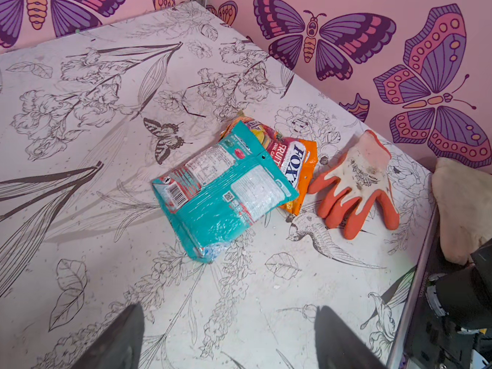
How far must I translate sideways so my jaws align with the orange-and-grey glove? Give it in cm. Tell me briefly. From here, 22.4cm to the right.
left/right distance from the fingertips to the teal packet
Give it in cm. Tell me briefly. Approximately 0.9cm to the left.
